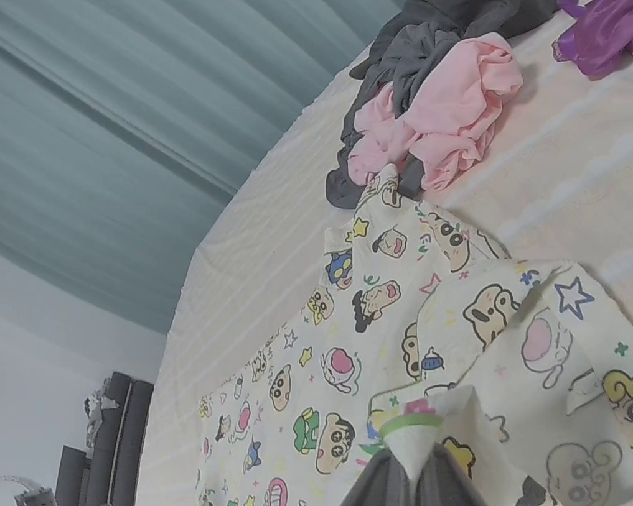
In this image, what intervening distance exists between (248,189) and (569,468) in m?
1.266

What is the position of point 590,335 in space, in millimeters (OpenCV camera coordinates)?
(146, 44, 129)

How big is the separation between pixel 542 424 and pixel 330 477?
0.184 metres

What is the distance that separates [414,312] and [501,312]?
0.081 m

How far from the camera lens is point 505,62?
0.819 feet

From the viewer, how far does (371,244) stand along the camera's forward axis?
1.118 feet

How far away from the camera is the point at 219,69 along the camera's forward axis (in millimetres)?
1396

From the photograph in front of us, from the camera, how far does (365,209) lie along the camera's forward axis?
1.191 feet

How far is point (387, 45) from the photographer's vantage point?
1.458 feet

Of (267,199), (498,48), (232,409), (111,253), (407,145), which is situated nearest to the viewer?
(498,48)

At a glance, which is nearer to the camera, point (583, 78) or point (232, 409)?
point (583, 78)

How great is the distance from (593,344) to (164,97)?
5.918 feet

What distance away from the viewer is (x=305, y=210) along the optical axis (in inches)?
23.99

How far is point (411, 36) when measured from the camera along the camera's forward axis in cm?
32.7

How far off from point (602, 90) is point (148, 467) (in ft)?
4.112

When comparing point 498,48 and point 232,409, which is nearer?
point 498,48

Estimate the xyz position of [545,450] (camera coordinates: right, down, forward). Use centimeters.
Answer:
(11.5, 10.5, 12.1)

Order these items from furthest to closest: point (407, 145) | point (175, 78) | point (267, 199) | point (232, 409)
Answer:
1. point (175, 78)
2. point (267, 199)
3. point (232, 409)
4. point (407, 145)

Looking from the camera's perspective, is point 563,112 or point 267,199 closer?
point 563,112

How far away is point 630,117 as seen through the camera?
163 millimetres

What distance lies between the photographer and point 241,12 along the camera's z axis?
122.9 centimetres

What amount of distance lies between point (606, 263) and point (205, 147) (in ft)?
5.782

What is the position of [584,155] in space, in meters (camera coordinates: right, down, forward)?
(0.201, -0.083, 0.189)
